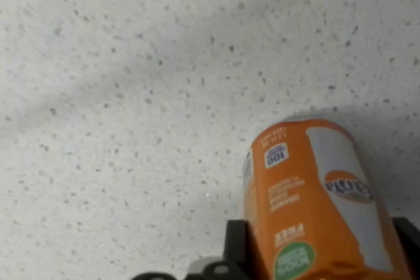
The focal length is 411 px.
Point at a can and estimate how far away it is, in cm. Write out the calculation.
Pixel: (311, 201)
Opposite edges: (255, 267), (388, 213)
Apparent span = √((388 − 255)² + (267 − 213)²) = 144 px
Real span ≈ 5.1 cm
Distance from the camera = focal length × real span ÷ apparent span = 411 × 5.1 ÷ 144 = 14.6 cm
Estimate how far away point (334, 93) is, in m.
0.19
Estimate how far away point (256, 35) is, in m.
0.18
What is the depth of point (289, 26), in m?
0.18
